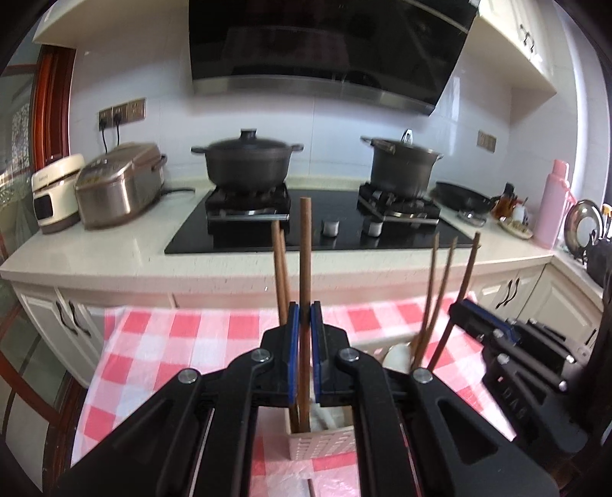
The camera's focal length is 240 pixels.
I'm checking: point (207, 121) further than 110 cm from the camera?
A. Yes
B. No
B

